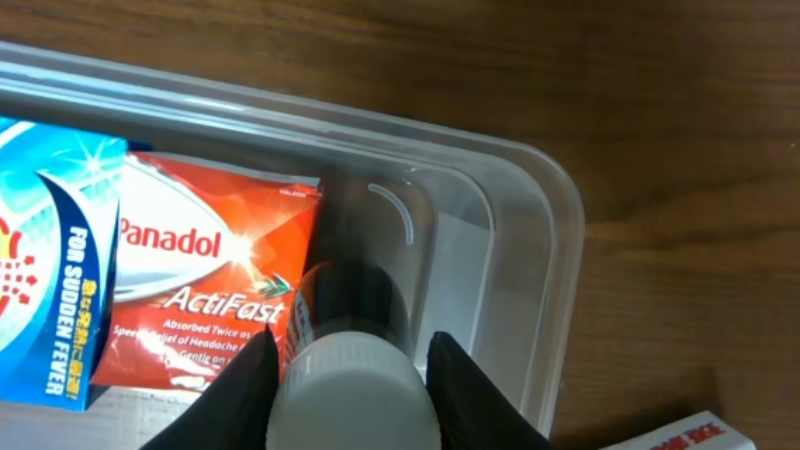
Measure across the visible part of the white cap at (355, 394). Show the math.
Physical span ≈ 2.4 cm
Opposite edges: (277, 394), (426, 394)
Span in the image = 426 - 277 = 149 px
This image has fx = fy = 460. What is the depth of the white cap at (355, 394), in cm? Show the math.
Distance from the camera = focal length · physical span / span in the image = 460 · 2.4 / 149 = 7.4 cm
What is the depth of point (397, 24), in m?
0.196
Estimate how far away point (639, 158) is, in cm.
20.5
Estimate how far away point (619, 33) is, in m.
0.201
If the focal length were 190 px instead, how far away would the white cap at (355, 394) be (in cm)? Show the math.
Distance from the camera = focal length · physical span / span in the image = 190 · 2.4 / 149 = 3.1 cm
